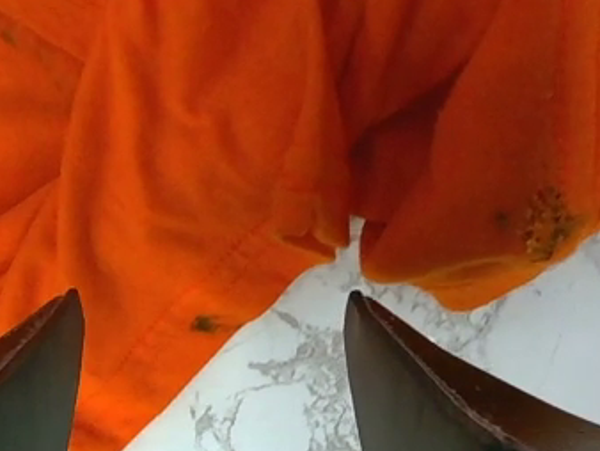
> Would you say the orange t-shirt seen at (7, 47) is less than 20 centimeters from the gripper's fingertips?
Yes
